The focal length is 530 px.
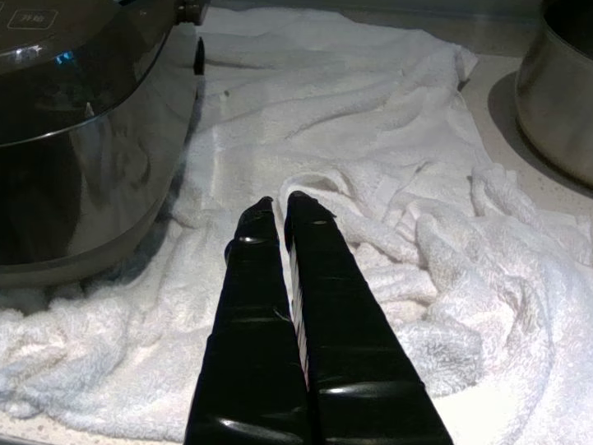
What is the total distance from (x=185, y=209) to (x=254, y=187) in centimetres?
6.4

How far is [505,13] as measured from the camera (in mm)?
707

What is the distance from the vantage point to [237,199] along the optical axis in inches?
17.32

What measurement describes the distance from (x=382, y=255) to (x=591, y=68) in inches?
9.32

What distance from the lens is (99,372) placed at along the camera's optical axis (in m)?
0.314

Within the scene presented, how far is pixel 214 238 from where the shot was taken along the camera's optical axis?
0.396m

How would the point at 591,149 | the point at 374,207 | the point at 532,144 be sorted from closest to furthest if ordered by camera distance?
the point at 374,207 → the point at 591,149 → the point at 532,144

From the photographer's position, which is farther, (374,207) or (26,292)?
(374,207)

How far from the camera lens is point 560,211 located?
0.491 m

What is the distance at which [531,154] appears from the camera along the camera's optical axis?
0.543 meters

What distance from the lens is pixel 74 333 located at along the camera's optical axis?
32.9 cm

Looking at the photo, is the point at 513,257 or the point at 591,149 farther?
the point at 591,149

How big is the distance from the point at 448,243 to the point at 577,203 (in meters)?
0.177

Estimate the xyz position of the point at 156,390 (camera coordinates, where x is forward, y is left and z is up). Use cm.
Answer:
(31.6, 8.7, -10.4)

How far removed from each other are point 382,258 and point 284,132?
0.182 metres

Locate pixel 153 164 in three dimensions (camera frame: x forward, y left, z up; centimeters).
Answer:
(33.6, 9.4, 3.7)

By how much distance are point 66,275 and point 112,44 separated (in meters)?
0.146

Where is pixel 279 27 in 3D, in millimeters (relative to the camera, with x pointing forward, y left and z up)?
(667, 25, 242)

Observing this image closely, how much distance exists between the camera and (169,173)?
369 millimetres

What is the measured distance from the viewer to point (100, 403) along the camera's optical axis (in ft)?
1.008

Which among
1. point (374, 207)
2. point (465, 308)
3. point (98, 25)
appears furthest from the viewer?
point (374, 207)

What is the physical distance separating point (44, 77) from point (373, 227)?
25.7cm

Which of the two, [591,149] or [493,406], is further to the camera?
[591,149]
